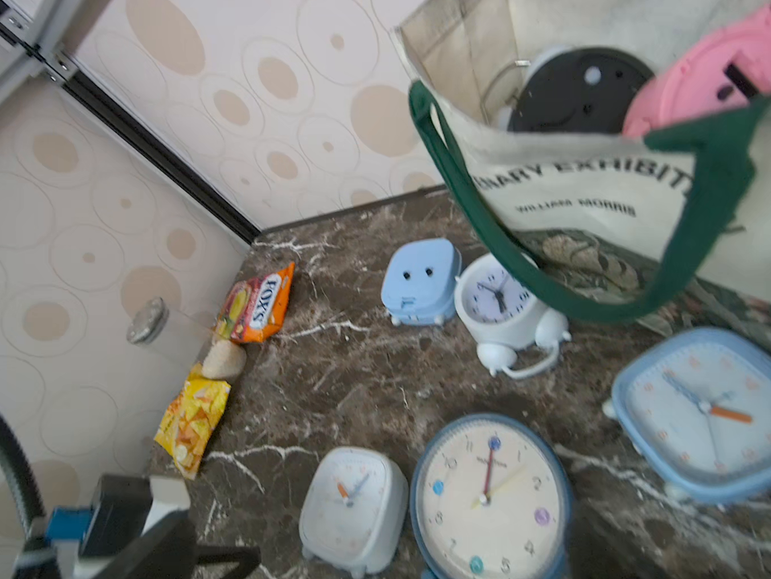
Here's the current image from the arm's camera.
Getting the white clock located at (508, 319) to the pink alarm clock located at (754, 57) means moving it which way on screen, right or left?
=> right
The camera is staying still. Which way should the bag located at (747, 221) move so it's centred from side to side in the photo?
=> left
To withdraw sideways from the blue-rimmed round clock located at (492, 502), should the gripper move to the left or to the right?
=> left
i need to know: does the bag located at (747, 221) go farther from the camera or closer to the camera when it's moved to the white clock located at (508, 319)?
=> farther
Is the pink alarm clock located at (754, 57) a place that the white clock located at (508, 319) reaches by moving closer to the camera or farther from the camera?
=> closer
